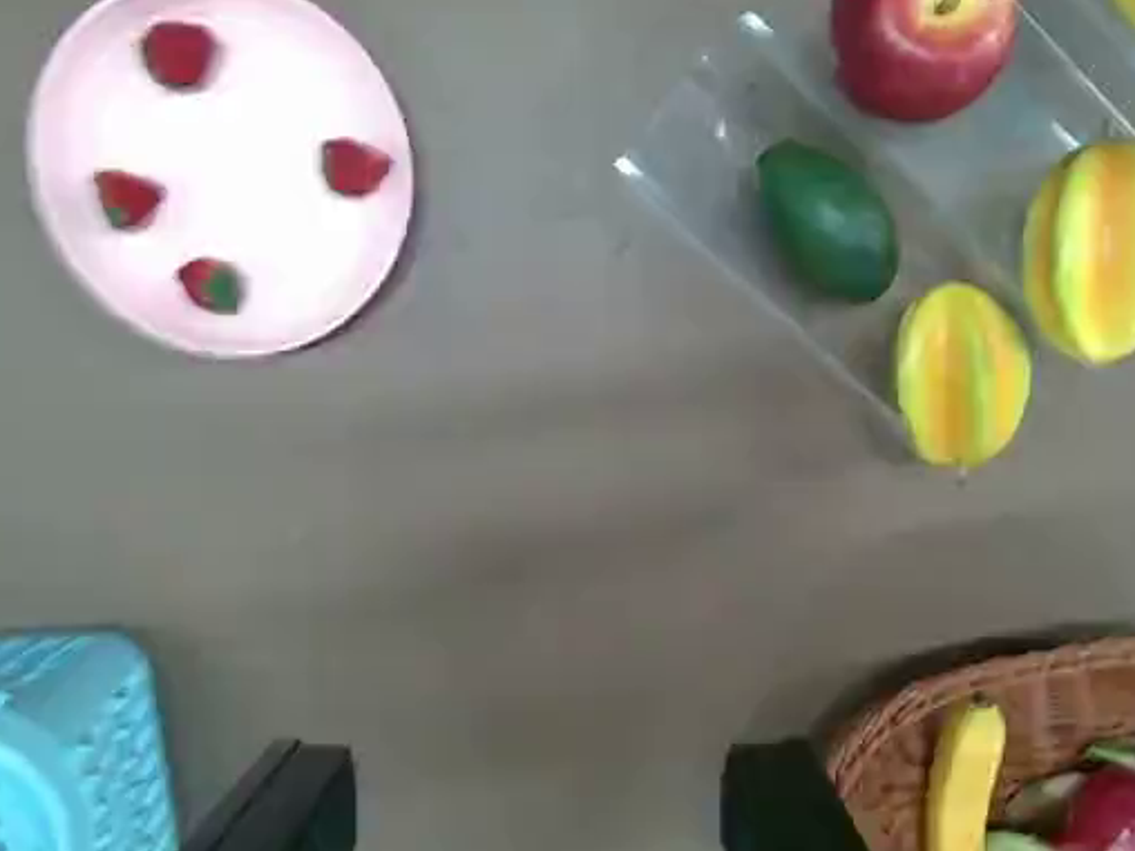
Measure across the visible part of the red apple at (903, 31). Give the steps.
True size ≈ 7.4 cm
Edge pixels: (832, 31), (1013, 31)
Size in pixels = 1013 - 832 = 181 px
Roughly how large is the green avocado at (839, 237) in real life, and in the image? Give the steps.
True size ≈ 9.7 cm
Edge pixels: (777, 143), (878, 295)
Size in pixels = √((878 - 777)² + (295 - 143)²) = 182 px
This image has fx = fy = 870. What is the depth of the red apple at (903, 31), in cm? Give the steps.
Distance from the camera = focal length × true size / size in pixels = 870 × 7.4 / 181 = 35.6 cm
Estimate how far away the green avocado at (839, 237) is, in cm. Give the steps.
Distance from the camera = focal length × true size / size in pixels = 870 × 9.7 / 182 = 46.4 cm
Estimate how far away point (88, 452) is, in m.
0.520
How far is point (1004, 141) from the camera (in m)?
0.522
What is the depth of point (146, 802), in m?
0.527
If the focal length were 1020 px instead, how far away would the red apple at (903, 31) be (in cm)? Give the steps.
Distance from the camera = focal length × true size / size in pixels = 1020 × 7.4 / 181 = 41.7 cm
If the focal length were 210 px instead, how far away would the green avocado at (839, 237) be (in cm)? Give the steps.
Distance from the camera = focal length × true size / size in pixels = 210 × 9.7 / 182 = 11.2 cm
